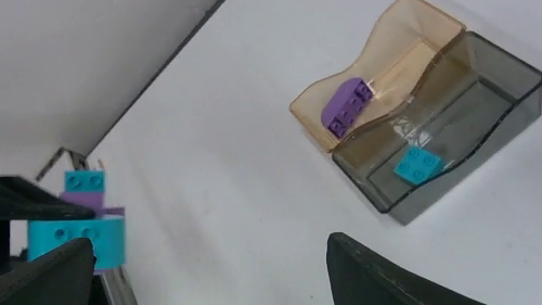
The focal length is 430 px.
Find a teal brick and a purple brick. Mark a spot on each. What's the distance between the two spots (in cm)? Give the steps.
Teal brick: pixel (417, 167), depth ≈ 39.7 cm
Purple brick: pixel (349, 105), depth ≈ 45.4 cm
Difference across the image ≈ 8.3 cm
Depth difference = 45.4 − 39.7 = 5.7 cm
Total distance = √(difference across the image² + depth difference²) = √(8.3² + 5.7²) = 10.1 cm
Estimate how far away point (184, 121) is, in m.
0.645
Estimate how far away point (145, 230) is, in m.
0.623
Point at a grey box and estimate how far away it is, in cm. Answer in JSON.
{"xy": [485, 98], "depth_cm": 39.7}
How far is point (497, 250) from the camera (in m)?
0.356
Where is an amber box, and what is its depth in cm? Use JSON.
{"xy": [398, 32], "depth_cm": 44.1}
